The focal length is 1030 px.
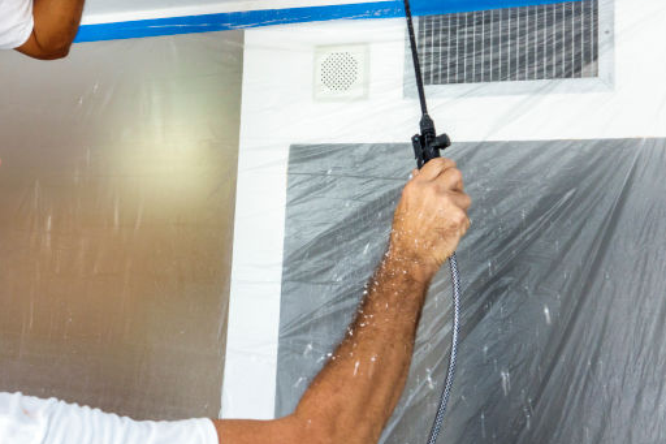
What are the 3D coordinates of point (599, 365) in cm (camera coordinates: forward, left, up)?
(187, -46, -25)

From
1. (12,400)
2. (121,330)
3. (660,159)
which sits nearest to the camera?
(12,400)

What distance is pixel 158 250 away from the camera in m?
2.29

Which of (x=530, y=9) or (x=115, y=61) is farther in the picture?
(x=115, y=61)

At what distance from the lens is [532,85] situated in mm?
2035

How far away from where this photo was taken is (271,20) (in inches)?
91.3

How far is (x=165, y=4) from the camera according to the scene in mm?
2425

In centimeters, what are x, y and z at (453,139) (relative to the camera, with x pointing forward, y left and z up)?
(207, -24, 16)

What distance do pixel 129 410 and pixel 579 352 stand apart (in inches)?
38.1

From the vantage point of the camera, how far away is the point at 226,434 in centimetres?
104

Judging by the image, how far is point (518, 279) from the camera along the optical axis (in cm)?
195

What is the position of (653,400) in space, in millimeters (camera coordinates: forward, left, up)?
(1824, -541, -300)

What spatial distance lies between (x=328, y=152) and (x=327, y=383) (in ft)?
3.71

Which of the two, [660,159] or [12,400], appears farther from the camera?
[660,159]

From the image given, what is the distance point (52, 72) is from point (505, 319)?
127 cm

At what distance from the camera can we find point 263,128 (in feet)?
7.45

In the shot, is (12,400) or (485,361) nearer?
(12,400)

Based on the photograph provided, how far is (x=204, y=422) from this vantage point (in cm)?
105

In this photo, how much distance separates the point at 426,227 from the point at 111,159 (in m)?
1.36

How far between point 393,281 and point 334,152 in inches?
40.8

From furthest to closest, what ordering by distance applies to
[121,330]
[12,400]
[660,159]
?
[121,330]
[660,159]
[12,400]

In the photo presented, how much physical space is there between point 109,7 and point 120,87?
0.21 meters

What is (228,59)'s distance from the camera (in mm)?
2342
